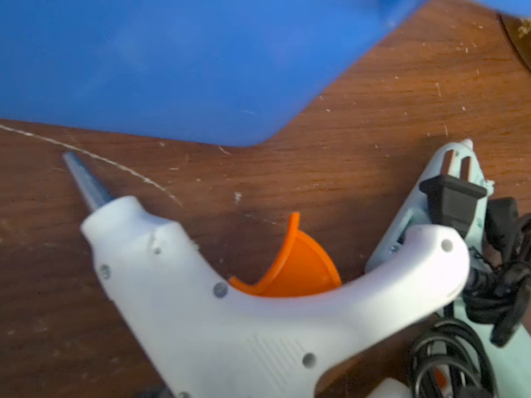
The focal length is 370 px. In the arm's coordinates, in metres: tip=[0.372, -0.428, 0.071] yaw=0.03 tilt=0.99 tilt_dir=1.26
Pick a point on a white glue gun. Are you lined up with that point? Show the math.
White glue gun: pixel (242, 352)
Where the gripper would land if lowered vertically: (279, 390)
Error right in the picture ≈ -0.013 m
Error up in the picture ≈ 0.010 m
Picture right, in the arm's axes = (cos(yaw), sin(yaw)) = (cos(0.03), sin(0.03)) = (1.000, 0.030)
Picture up, in the arm's axes = (-sin(yaw), cos(yaw)) = (-0.030, 1.000)
Move = error right × picture right + error up × picture up = -0.013 × (1.000, 0.030) + 0.010 × (-0.030, 1.000) = (-0.013, 0.010) m
Target = tip + move = (0.372, -0.428) + (-0.013, 0.010) = (0.359, -0.418) m
Length of the move = √((-0.013)² + 0.010²) = 0.016 m
Lined up (within 0.02 m)? 0.016 < 0.02, so yes
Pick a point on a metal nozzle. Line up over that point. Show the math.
Metal nozzle: pixel (90, 191)
Where the gripper would land if lowered vertically: (279, 390)
Error right in the picture ≈ -0.062 m
Error up in the picture ≈ 0.054 m
Picture right, in the arm's axes = (cos(yaw), sin(yaw)) = (cos(0.03), sin(0.03)) = (1.000, 0.030)
Picture up, in the arm's axes = (-sin(yaw), cos(yaw)) = (-0.030, 1.000)
Move = error right × picture right + error up × picture up = -0.062 × (1.000, 0.030) + 0.054 × (-0.030, 1.000) = (-0.064, 0.052) m
Target = tip + move = (0.372, -0.428) + (-0.064, 0.052) = (0.308, -0.376) m
Length of the move = √((-0.064)² + 0.052²) = 0.082 m
Lined up before moving (within 0.02 m)? 0.082 ≥ 0.02, so no
